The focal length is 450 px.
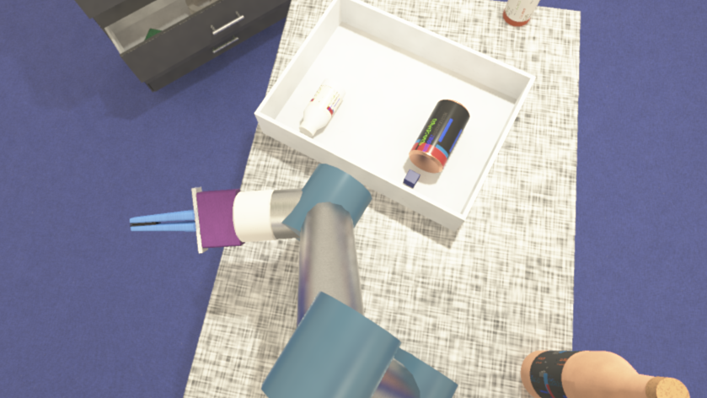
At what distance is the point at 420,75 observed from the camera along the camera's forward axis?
0.881m

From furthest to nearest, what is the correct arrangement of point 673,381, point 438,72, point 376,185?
point 438,72 > point 376,185 > point 673,381

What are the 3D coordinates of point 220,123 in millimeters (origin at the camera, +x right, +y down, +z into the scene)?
(-546, -310, 1821)

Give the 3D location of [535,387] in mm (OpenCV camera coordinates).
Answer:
(265, 275, 658)

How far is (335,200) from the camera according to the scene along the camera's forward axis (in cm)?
57.7

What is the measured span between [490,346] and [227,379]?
0.425 meters

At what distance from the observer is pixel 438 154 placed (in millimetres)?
760

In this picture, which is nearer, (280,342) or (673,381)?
(673,381)

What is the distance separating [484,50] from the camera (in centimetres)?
90.2

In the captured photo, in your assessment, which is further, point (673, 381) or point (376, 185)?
point (376, 185)

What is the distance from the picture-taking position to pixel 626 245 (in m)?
1.648

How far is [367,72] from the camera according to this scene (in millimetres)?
885

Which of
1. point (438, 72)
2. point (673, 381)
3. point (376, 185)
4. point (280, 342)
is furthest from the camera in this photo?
point (438, 72)

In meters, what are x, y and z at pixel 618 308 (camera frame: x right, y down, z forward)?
(0.927, 0.381, 1.579)

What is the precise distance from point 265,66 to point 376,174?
134.6cm

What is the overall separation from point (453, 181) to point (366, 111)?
0.694 feet

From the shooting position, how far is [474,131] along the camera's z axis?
841 millimetres

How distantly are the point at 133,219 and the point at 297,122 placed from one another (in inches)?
13.78

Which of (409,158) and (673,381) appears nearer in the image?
(673,381)

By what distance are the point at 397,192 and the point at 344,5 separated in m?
0.398

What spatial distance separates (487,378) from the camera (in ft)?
2.327

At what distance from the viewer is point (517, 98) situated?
0.858 m

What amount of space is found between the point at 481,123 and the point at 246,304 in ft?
1.766
